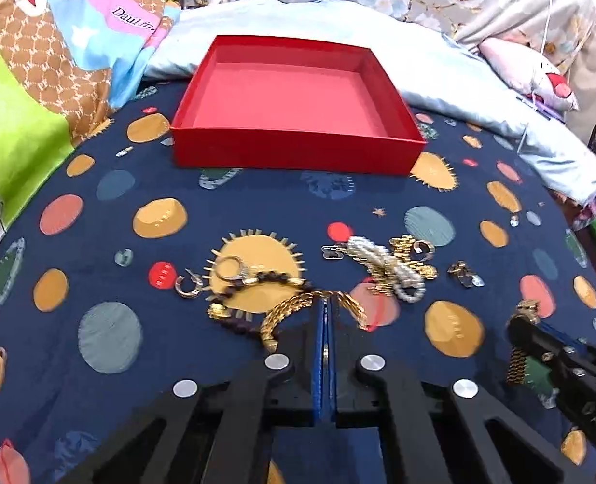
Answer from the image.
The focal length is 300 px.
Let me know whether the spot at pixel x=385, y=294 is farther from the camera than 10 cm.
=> Yes.
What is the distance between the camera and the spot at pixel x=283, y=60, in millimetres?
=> 393 mm.
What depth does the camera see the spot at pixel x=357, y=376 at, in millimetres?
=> 72 mm.
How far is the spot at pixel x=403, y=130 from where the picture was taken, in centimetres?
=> 29.9 cm.
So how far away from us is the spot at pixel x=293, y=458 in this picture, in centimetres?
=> 12.7 cm.
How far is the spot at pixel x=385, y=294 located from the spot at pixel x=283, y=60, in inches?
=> 14.9 in.
